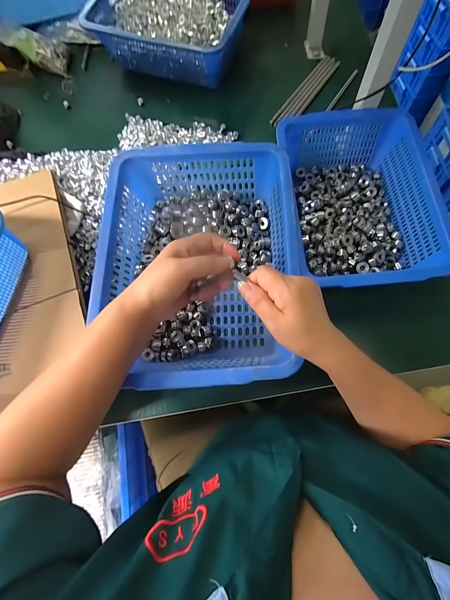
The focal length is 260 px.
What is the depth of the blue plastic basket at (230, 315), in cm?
39.9
